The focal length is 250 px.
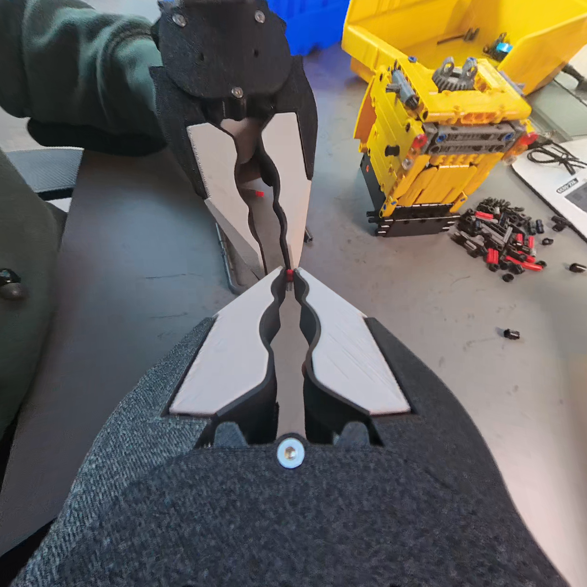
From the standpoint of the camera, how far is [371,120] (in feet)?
0.774

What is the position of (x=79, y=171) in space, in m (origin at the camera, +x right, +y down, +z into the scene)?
(-0.226, -0.129, 0.260)

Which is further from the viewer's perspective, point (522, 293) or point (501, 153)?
point (522, 293)

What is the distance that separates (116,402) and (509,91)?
0.342 m

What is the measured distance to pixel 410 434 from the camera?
0.192ft

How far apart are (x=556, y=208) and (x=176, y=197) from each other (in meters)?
0.401

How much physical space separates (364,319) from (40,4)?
0.357 meters

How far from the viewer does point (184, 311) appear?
0.647ft

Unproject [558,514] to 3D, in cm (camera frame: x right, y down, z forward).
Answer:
(16.1, 13.5, 15.0)

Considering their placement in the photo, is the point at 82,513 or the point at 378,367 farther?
the point at 378,367

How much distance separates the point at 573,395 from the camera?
0.182 m

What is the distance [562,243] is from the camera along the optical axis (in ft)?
0.811

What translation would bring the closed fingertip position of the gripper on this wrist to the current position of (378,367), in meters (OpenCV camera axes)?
(0.026, 0.037, -0.078)

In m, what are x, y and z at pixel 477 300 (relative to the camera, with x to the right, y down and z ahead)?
(0.160, 0.006, 0.214)

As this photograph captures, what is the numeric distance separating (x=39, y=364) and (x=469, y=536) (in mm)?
247

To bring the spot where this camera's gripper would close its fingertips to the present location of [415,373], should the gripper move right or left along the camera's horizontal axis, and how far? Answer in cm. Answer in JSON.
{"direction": "right", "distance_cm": 3.6}

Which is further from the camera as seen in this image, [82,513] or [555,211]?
[555,211]

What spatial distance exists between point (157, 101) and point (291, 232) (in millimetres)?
103

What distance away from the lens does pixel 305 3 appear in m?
0.337

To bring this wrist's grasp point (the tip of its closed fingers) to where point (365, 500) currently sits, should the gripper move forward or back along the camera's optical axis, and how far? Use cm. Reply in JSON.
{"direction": "back", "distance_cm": 10.8}

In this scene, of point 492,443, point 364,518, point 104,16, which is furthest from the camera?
point 104,16

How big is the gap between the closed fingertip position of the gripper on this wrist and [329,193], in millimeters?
150

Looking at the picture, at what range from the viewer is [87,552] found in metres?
0.039

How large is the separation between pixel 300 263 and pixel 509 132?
16.9 centimetres

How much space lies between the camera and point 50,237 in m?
0.207

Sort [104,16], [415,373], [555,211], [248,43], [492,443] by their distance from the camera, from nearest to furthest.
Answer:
[415,373]
[248,43]
[492,443]
[104,16]
[555,211]

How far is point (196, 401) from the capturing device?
0.066m
